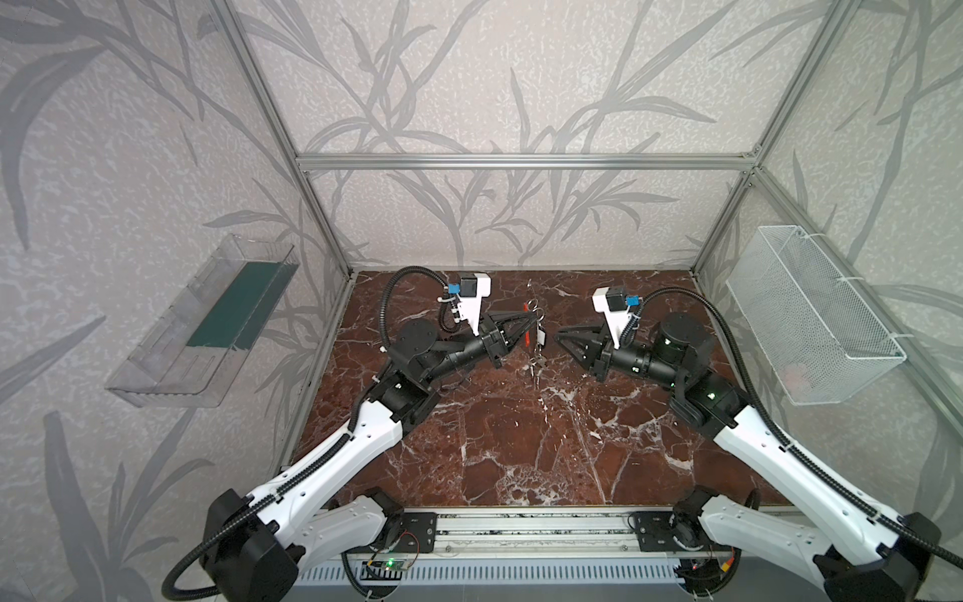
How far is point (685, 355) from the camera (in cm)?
50.3
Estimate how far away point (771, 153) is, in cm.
94.0
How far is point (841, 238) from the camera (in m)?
0.76
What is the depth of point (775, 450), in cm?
45.7
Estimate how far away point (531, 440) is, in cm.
87.9
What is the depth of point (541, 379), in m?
0.98
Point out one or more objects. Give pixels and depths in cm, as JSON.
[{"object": "white wire mesh basket", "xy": [830, 348], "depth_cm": 62.8}, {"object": "aluminium frame profiles", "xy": [870, 304], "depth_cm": 66.2}]
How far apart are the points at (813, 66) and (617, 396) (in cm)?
85.0
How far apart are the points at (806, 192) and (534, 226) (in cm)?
67.6
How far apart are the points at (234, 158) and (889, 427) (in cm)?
137.1
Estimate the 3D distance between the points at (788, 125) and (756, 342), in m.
0.53
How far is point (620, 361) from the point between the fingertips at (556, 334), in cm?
11.6
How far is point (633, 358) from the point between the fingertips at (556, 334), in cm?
13.3
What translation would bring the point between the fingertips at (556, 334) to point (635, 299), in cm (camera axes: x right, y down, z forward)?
10.3, -6.0, -9.4
